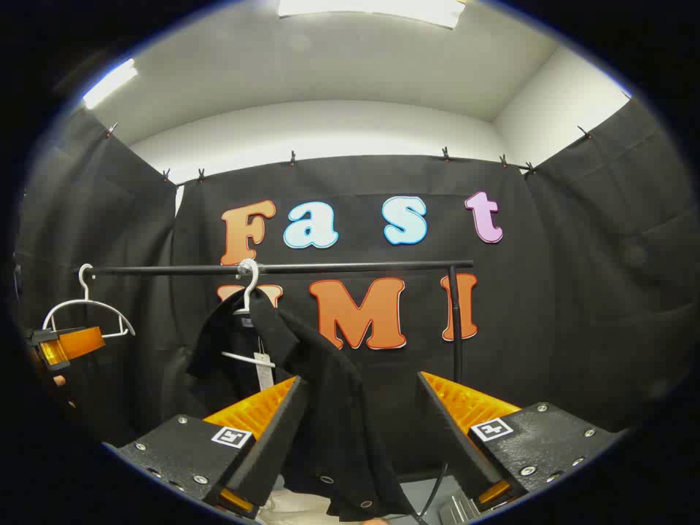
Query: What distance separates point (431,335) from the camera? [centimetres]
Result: Approximately 88.4 centimeters
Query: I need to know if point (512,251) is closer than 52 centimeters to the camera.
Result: No
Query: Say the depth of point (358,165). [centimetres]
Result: Approximately 119.9 centimeters
